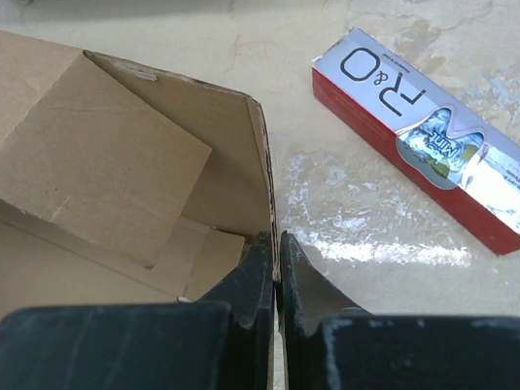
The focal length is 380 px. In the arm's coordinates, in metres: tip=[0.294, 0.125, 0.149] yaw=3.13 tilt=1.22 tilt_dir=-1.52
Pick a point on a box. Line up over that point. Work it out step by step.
Box: pixel (502, 194)
Spot straight below the gripper: (310, 280)
Gap right in the picture ≈ 0.122 m
Gap up in the picture ≈ 0.042 m
Picture right, in the arm's axes = (cos(yaw), sin(yaw)) = (cos(3.13), sin(3.13)) = (-1.000, 0.012)
Picture up, in the arm's axes = (-sin(yaw), cos(yaw)) = (-0.012, -1.000)
Move = gap right · picture right + gap up · picture up = 0.122 · (-1.000, 0.012) + 0.042 · (-0.012, -1.000) = (-0.123, -0.041) m
Target = tip + move = (0.294, 0.125) + (-0.123, -0.041) = (0.171, 0.084) m
Length of the move = √((-0.123)² + (-0.041)²) = 0.130 m
Lined up before moving (within 0.02 m)? 0.130 ≥ 0.02, so no
